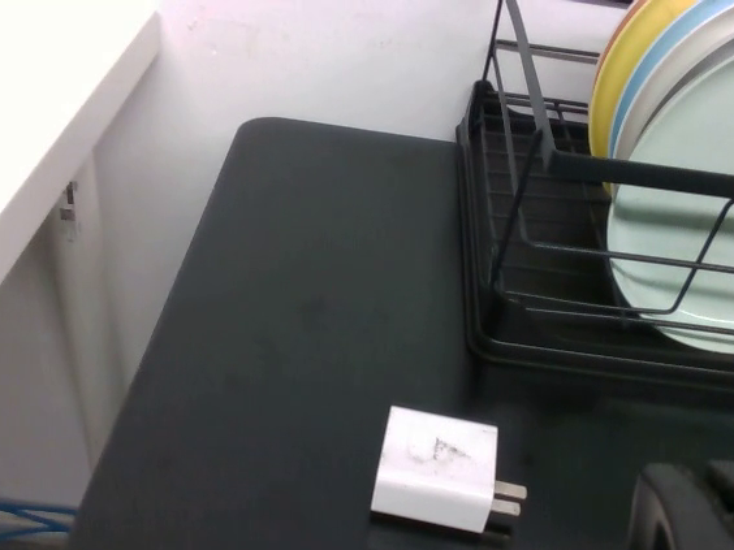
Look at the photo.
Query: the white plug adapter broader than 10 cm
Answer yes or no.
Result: no
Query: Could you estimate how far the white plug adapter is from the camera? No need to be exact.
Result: about 36 cm
